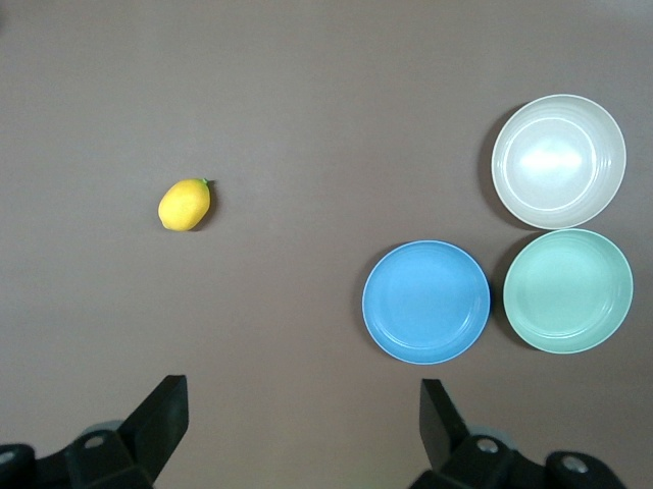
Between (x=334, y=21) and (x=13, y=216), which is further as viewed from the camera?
(x=13, y=216)

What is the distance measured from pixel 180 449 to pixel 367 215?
1.676 ft

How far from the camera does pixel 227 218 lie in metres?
0.626

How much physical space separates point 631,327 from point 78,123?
93.4 centimetres

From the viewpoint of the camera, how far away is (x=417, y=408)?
25.72 inches

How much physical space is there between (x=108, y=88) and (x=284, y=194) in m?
0.316

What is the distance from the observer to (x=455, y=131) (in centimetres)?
60.3

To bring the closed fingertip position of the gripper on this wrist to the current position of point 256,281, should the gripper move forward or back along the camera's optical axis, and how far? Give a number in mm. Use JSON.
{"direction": "forward", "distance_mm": 472}

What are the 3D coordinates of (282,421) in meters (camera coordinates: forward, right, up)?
(0.662, -0.080, -0.290)

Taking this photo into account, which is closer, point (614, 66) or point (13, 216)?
point (614, 66)

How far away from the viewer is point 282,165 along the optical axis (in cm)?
61.4

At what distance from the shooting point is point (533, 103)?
1.875 ft

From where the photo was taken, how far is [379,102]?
1.970 ft

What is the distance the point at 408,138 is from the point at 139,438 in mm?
569

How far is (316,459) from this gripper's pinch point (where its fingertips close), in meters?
0.585

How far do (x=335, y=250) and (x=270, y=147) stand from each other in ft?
0.619

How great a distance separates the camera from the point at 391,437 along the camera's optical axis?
661mm

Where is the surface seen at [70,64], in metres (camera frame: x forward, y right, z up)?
(0.602, -0.398, 0.284)

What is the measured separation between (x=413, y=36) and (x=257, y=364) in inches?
22.41

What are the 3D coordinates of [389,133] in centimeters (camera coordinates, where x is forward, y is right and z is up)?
(60.5, 9.1, 17.6)

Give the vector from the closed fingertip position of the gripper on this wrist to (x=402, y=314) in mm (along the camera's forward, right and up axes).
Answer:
(465, 126, -42)

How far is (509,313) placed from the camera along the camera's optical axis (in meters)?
0.612

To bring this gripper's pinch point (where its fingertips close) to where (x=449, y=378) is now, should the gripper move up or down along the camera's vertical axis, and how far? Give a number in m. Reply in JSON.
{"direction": "down", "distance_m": 0.151}

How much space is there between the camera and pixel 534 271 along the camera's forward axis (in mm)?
613
